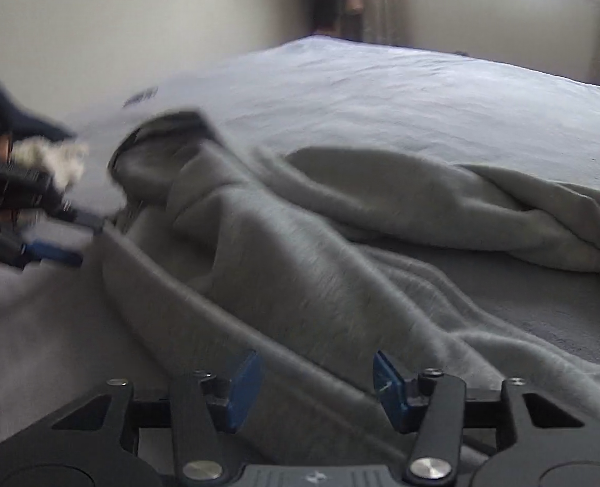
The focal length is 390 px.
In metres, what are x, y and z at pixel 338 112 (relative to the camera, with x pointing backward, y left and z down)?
(-0.679, -0.068, -0.239)

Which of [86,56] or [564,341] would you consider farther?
[86,56]

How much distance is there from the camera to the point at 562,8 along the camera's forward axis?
160.6 centimetres

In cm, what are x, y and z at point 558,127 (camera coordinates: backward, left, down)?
(-59.7, -49.0, -22.9)

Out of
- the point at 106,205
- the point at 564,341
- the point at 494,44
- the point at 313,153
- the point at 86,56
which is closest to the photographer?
the point at 564,341

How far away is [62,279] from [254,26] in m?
2.325

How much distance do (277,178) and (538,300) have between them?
0.252 meters

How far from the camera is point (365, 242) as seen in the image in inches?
13.11

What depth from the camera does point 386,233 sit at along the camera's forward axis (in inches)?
12.60

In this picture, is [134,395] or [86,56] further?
[86,56]

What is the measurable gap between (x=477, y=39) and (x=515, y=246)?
2.452 meters

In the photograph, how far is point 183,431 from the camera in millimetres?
68

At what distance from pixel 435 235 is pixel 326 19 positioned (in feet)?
8.445

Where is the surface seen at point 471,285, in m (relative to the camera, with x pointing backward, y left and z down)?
(-0.275, -0.131, 0.031)

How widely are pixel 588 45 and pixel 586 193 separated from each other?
7.546 feet

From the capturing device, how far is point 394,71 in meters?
1.031

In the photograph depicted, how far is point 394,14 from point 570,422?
276.8cm

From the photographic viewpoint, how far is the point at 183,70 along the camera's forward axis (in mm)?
1960

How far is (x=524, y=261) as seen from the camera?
0.943 feet

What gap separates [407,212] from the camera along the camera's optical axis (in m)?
0.310

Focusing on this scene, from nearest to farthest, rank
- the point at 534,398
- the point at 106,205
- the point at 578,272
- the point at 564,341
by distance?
1. the point at 534,398
2. the point at 564,341
3. the point at 578,272
4. the point at 106,205

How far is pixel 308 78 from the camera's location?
1.002m

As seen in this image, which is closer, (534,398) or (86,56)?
(534,398)
